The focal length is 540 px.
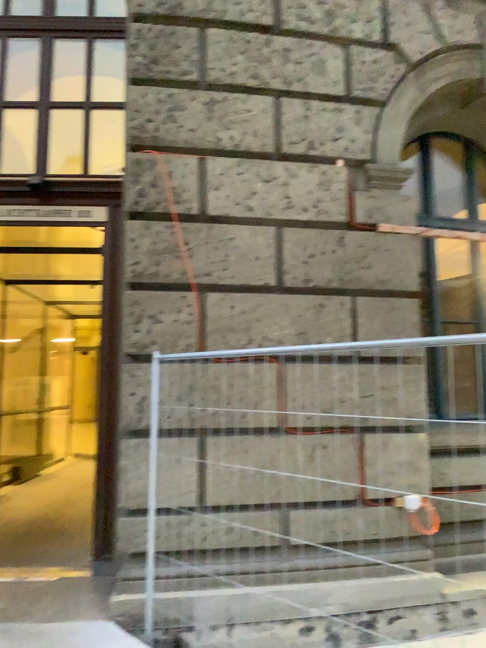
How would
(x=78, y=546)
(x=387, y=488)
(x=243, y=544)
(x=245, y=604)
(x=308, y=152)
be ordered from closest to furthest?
(x=245, y=604) < (x=243, y=544) < (x=387, y=488) < (x=308, y=152) < (x=78, y=546)

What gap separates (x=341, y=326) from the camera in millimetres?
3965

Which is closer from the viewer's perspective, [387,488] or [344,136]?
[387,488]

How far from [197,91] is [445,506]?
11.9 feet

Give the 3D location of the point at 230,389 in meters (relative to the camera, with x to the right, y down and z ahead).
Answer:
(-0.08, 0.50, 3.73)

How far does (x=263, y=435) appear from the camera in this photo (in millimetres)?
3607

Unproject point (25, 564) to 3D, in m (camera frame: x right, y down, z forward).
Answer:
(-1.71, 1.96, 4.25)

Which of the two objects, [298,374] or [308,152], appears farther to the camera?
[308,152]

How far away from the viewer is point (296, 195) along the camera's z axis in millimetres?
4051

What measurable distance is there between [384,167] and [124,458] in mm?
3078

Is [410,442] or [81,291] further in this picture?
[81,291]

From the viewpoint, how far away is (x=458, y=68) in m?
4.49

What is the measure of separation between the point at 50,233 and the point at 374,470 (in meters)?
3.24

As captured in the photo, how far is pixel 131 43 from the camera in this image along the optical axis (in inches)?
157

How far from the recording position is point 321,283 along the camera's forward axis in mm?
3988

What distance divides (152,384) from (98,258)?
5.45 ft

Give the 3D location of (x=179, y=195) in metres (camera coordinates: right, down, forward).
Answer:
(-0.45, -0.88, 3.90)

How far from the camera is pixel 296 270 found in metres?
3.97

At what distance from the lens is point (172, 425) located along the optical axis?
12.1 feet

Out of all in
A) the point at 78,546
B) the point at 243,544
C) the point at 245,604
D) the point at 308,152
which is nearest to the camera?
the point at 245,604

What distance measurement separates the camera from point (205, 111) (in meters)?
4.02

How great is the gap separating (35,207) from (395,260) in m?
2.95

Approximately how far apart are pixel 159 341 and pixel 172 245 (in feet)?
2.26
